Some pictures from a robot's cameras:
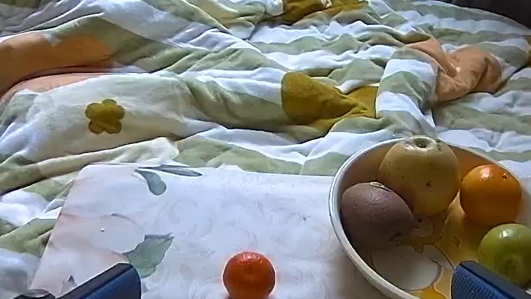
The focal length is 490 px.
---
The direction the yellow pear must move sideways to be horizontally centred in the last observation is left.
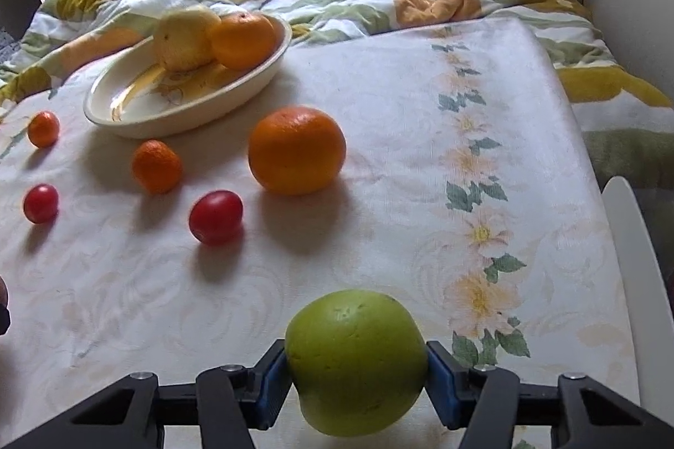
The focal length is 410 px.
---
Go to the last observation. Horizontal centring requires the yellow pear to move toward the right.
